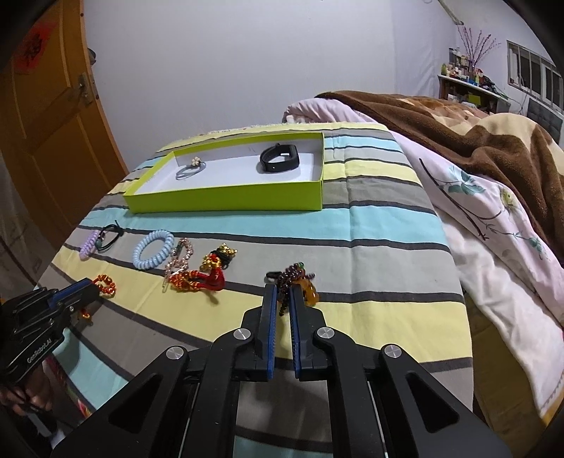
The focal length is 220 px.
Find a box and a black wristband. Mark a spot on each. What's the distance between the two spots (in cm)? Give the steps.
Box: pixel (228, 188), depth: about 21.1 cm
Black wristband: pixel (292, 161), depth: about 27.3 cm
Gap in the image plane: about 8.5 cm
Depth gap = 27.3 - 21.1 = 6.2 cm
Distance = sqrt(gap in the image plane^2 + depth gap^2) = sqrt(8.5^2 + 6.2^2) = 10.5 cm
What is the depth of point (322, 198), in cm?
22.7
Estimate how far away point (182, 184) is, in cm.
30.6
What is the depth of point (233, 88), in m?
1.074
